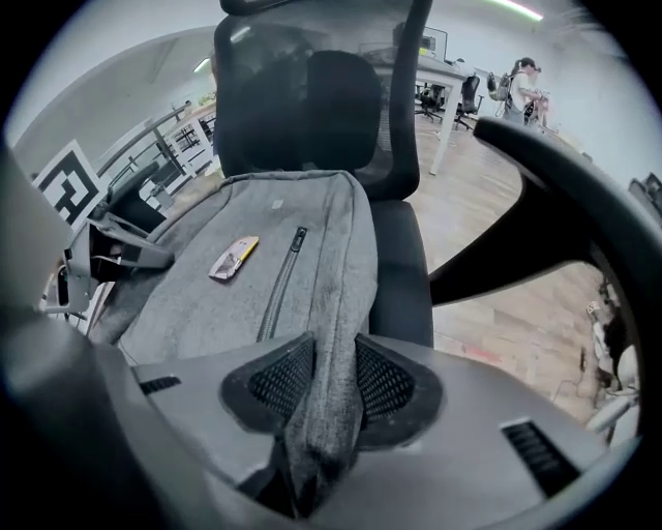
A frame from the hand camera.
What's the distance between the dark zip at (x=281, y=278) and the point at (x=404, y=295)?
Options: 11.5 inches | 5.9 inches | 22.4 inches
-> 5.9 inches
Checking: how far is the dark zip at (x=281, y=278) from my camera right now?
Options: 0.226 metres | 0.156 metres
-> 0.156 metres
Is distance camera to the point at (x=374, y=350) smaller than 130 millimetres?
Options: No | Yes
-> Yes
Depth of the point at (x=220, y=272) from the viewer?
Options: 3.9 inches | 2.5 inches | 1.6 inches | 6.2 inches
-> 6.2 inches
